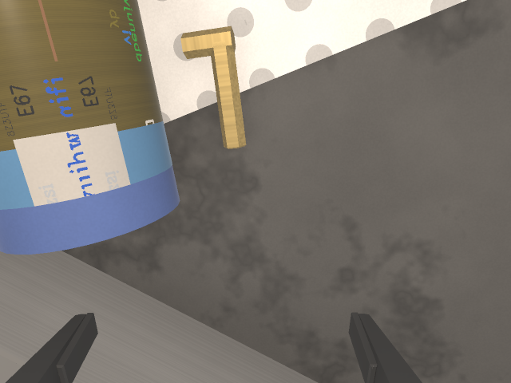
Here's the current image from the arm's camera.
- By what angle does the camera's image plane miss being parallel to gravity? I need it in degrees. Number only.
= 72
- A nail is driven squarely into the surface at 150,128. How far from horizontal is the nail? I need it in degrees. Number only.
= 9
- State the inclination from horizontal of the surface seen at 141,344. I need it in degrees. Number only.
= 90
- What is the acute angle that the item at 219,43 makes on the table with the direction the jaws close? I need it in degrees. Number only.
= 83
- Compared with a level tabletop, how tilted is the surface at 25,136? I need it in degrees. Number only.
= 12
